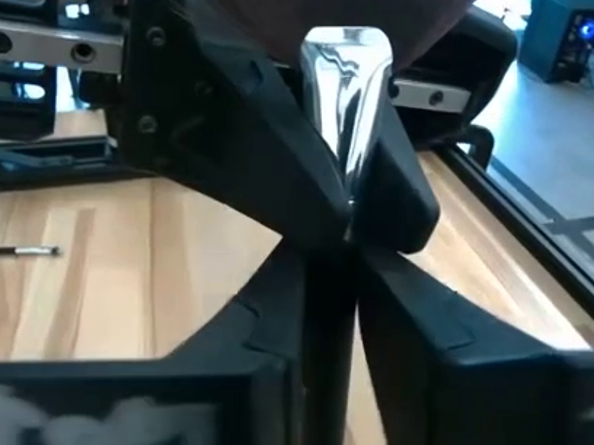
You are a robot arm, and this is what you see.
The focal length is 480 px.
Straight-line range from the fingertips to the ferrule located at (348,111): 3.4 cm.
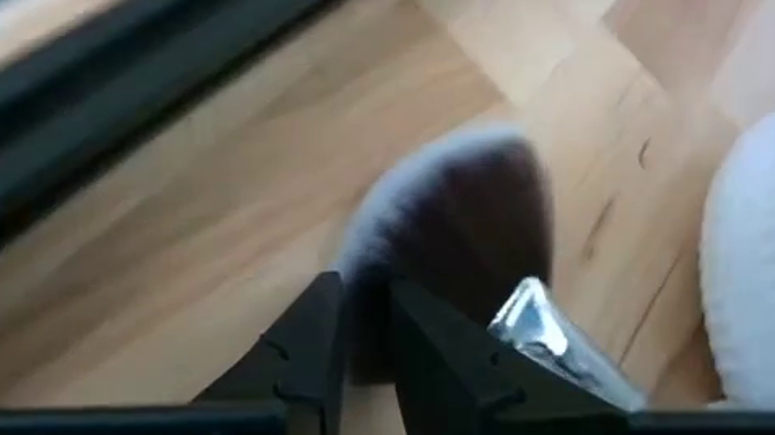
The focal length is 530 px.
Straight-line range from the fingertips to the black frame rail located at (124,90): 6.3 cm.
